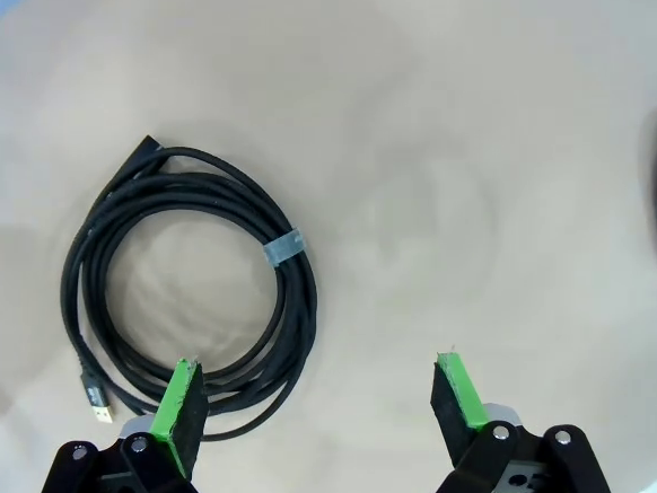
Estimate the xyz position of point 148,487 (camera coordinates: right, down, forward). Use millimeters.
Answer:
(-41, 55, 75)

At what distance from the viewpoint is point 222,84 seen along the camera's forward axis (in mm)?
191

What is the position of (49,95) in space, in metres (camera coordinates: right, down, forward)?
(-0.156, -0.087, 0.181)

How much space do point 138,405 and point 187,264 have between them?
3.42 inches

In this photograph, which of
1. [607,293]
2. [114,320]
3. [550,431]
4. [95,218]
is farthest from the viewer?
[607,293]

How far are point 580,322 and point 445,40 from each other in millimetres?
194

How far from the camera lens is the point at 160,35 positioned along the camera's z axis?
184 mm

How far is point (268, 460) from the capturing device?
22.3cm

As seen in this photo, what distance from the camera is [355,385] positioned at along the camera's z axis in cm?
22.1

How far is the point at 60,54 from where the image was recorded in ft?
0.584

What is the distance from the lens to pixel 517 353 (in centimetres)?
22.9

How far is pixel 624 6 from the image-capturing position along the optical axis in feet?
0.666

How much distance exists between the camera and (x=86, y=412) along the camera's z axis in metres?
0.208

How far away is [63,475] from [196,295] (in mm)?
135

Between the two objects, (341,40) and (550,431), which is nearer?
(550,431)

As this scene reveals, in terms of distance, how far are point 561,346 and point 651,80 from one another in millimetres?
206

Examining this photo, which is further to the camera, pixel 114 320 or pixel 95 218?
pixel 114 320

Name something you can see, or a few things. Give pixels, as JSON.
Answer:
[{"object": "grey tape band", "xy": [285, 247]}]
